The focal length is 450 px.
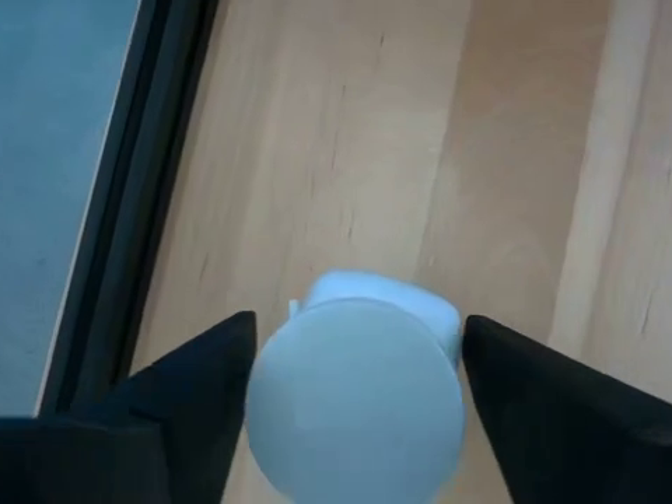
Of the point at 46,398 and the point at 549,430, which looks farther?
the point at 46,398

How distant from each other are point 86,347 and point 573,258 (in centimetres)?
17.0

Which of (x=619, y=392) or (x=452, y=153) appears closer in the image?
(x=619, y=392)

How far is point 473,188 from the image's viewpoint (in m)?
0.16

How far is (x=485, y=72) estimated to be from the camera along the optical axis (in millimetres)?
163

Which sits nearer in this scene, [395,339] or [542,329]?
[395,339]

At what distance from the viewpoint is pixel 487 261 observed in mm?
157

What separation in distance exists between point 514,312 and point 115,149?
151 mm

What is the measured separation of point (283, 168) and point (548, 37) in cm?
10.4

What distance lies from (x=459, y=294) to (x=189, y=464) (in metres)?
0.11

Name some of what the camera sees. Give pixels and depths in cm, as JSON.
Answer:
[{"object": "white cap", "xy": [352, 392], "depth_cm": 7.9}]

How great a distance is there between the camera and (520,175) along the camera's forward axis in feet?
0.52

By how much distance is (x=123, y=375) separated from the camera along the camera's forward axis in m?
0.17

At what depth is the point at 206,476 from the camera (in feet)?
0.24

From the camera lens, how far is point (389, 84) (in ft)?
0.55

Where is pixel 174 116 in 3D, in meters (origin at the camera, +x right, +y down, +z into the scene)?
(-0.062, -0.051, 0.170)

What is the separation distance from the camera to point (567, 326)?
151 millimetres

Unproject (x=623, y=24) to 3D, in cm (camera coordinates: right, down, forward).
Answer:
(9.8, -7.8, 15.7)
